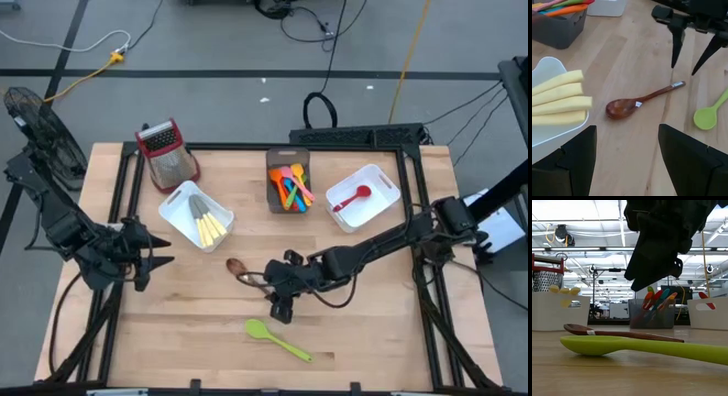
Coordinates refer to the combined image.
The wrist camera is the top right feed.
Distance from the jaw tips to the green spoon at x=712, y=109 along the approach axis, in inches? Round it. 10in
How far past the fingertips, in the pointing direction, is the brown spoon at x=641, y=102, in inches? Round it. 9in
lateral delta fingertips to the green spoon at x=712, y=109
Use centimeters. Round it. 21cm to the right
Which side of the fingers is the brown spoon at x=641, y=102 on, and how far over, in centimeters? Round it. 5cm to the right
